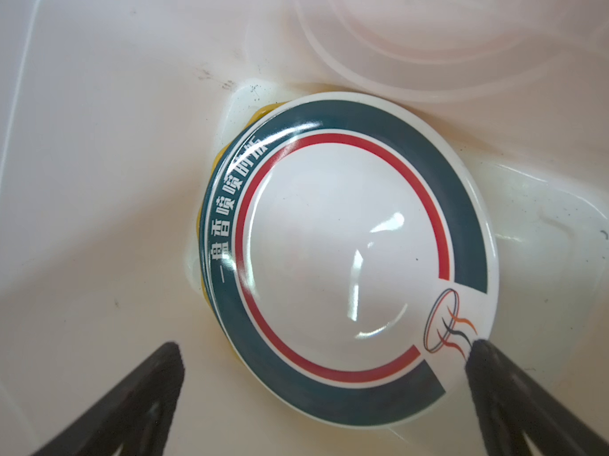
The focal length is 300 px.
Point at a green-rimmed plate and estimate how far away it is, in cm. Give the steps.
Pixel: (336, 256)
Edge pixels: (201, 275), (496, 244)
Apparent span = sqrt((496 - 201)**2 + (275 - 244)**2) = 297 px
Physical span ~ 19.2 cm
Depth = focal length * physical span / apparent span = 300 * 19.2 / 297 = 19.4 cm
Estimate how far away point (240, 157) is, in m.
0.203
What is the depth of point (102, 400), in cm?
6.8
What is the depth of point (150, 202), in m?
0.227
